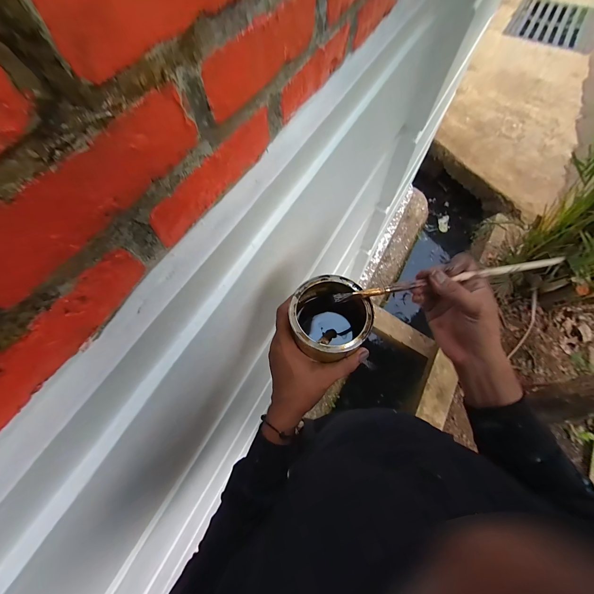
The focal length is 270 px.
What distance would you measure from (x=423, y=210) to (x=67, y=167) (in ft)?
7.442

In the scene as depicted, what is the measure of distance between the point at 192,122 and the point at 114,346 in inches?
6.87

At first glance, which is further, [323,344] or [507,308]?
[507,308]

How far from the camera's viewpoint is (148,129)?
159mm

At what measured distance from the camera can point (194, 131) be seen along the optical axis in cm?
18.7

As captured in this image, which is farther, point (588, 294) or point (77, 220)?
point (588, 294)

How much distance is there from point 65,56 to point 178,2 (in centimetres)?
7.0

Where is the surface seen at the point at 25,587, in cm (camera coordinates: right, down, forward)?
(-21.5, 23.0, 21.0)

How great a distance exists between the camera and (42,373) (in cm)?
17.7

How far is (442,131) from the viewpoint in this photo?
1984 mm

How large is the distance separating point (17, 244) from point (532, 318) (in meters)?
1.788

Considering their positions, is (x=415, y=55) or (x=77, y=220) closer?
(x=77, y=220)

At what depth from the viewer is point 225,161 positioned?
23.3cm

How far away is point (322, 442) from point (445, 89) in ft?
4.100

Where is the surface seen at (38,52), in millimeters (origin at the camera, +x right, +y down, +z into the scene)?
(-106, -100, 109)

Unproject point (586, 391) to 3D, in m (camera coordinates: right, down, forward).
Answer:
(0.982, 0.319, 0.899)

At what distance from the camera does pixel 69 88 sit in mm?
124

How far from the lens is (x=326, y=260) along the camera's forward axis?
108.3cm

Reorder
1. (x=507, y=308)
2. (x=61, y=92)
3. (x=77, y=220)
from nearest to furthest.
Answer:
(x=61, y=92), (x=77, y=220), (x=507, y=308)

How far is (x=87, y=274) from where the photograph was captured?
0.175 m

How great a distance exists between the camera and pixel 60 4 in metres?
0.104

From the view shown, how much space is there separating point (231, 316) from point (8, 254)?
222mm

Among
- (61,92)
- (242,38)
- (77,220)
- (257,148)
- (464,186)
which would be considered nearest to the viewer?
(61,92)
